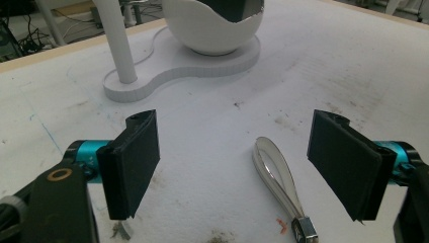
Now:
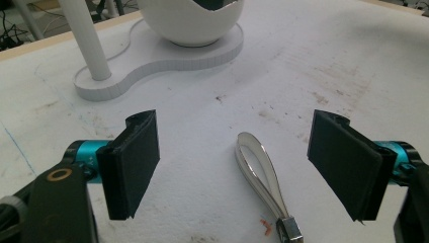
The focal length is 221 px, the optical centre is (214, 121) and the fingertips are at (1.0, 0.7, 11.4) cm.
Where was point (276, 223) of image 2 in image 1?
[291, 222]
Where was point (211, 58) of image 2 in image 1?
[230, 66]
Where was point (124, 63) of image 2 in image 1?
[149, 68]
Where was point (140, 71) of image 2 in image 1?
[163, 76]
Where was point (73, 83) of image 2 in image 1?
[102, 85]
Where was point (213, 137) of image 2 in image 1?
[232, 140]
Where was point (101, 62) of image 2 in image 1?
[129, 66]
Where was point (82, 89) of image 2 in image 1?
[111, 91]
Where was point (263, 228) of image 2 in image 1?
[279, 226]
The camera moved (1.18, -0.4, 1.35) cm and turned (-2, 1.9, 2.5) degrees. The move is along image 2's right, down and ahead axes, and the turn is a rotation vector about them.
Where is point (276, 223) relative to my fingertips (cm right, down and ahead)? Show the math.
Same point in image 1: (291, 222)
Lens distortion: small
With the camera's turn undone = (291, 222) rotated by (2, -1.9, -2.5) degrees = (286, 209)
Parallax in y = 209 - 223 = -14 px
Pixels from centre = 209 - 121 = 88 px
Depth = (focal length * move down - pixels from centre * move ahead) / parallax = (221 * (-0.4) - 88 * 1.35) / (-14) = (-88.4 - 118.8) / (-14) = -207.2 / (-14) = 14.8 cm
Right of the camera = (x - centre x) * depth / focal length = (276 - 214) * 14.8 / 221 = 4.2 cm
Down from the camera = (y - centre y) * depth / focal length = (223 - 121) * 14.8 / 221 = 6.8 cm
Offset = (right, down, depth) - fingertips = (4.2, 6.8, 14.8) - (1.0, 0.7, 11.4) = (3.2, 6.1, 3.4) cm
Between the fingers? no
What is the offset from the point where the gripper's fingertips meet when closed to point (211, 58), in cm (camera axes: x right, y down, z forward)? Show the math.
Same point in image 1: (230, 66)
Lens distortion: small
With the camera's turn undone = (230, 66) rotated by (2, -1.9, -2.5) degrees = (220, 57)
Parallax in x = 220 - 211 = 9 px, too small to triangulate
Estimated depth ~ 27.9 cm
Right of the camera = (x - centre x) * depth / focal length = (211 - 214) * 27.9 / 221 = -0.4 cm
Down from the camera = (y - centre y) * depth / focal length = (58 - 121) * 27.9 / 221 = -8.0 cm
Offset = (right, down, depth) - fingertips = (-0.4, -8.0, 27.9) - (1.0, 0.7, 11.4) = (-1.4, -8.7, 16.5) cm
Between the fingers? no
